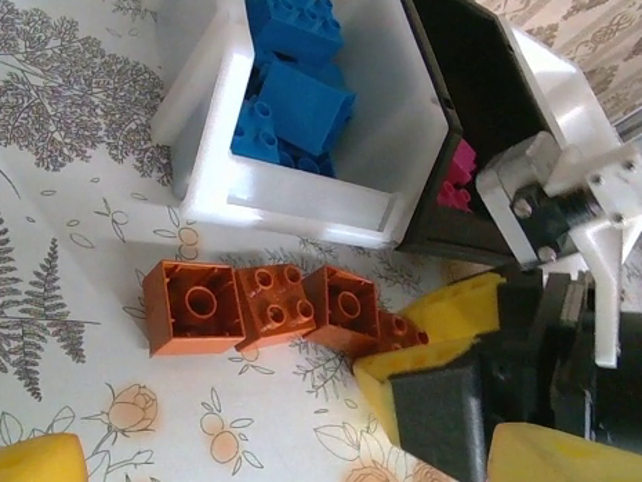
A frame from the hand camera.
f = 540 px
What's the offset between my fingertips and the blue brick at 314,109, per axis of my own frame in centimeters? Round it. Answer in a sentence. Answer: Move the gripper 1 cm right, 2 cm up and 19 cm forward.
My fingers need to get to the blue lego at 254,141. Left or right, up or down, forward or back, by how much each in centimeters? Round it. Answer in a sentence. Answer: The move is 1 cm left, 2 cm up and 16 cm forward.
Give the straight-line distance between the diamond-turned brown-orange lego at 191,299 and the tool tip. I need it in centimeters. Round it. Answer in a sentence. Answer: The fingertips are 12 cm from the diamond-turned brown-orange lego at 191,299.
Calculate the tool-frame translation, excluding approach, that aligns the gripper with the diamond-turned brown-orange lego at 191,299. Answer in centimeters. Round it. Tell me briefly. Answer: Move 4 cm left and 3 cm down.
